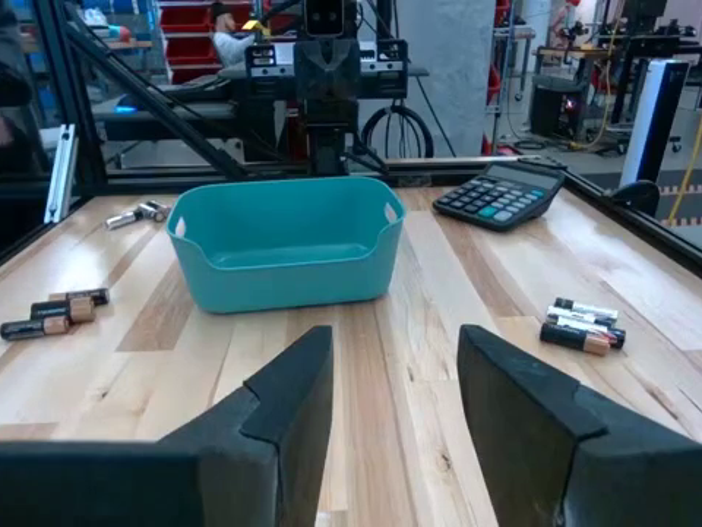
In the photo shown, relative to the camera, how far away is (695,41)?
3859 mm

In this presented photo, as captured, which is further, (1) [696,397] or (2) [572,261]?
(2) [572,261]

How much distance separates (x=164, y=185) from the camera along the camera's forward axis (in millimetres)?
741

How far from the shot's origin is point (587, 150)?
377.8cm

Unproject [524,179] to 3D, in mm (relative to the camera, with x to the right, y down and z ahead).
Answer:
(253, -123, 700)

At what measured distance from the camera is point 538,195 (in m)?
0.64

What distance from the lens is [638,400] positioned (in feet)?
1.05

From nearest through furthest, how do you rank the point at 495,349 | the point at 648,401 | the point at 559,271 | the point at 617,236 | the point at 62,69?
the point at 495,349, the point at 648,401, the point at 559,271, the point at 617,236, the point at 62,69

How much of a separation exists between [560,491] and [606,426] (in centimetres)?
1.0

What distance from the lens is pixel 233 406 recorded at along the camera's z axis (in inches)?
2.73

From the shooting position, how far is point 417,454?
10.99 inches

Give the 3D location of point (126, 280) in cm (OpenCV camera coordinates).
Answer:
(-22.9, 1.7, 48.4)

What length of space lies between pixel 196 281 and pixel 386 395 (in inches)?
7.11

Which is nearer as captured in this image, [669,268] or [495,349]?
[495,349]

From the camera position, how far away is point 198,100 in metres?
1.20

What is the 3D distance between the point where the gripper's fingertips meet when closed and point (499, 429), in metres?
0.03

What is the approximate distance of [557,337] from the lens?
37.5 cm

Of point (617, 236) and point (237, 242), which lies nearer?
point (237, 242)

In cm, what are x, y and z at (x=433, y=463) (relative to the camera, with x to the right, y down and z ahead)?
(4.8, 11.5, 27.4)

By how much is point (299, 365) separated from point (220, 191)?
42.1cm

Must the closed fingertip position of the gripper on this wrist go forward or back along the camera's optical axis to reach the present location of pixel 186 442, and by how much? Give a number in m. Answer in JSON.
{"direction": "back", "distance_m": 0.051}

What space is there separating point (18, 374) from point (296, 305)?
216 mm

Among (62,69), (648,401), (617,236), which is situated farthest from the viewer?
(62,69)

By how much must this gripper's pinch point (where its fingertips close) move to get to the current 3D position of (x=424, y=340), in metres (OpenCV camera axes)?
(0.050, 0.042, 0.278)

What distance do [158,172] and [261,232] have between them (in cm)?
38.0

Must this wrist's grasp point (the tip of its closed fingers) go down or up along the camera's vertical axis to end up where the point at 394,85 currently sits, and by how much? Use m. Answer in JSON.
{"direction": "up", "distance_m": 0.223}

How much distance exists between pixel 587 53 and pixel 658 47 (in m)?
0.61
